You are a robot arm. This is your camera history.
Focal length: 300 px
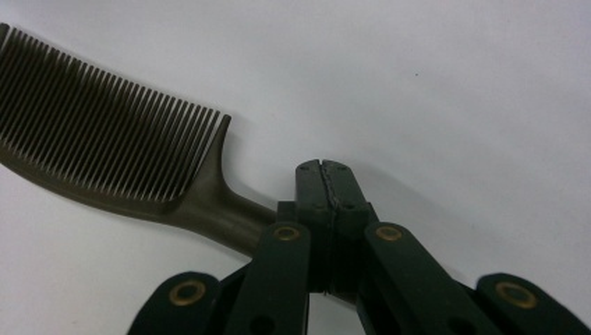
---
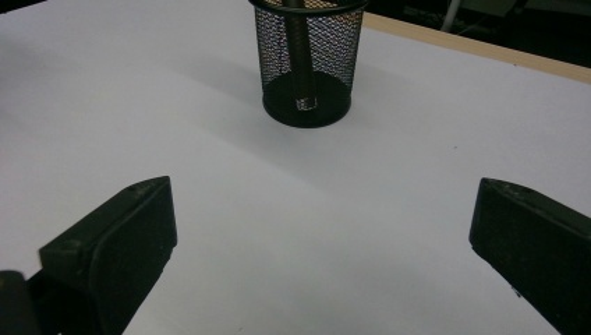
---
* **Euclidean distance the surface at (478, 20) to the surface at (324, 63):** 191.2cm
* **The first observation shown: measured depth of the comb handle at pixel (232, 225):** 9.8cm
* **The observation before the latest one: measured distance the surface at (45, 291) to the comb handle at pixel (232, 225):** 8.7cm
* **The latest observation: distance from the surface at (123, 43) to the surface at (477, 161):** 40.1cm
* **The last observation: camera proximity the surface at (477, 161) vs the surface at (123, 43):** the surface at (477, 161)
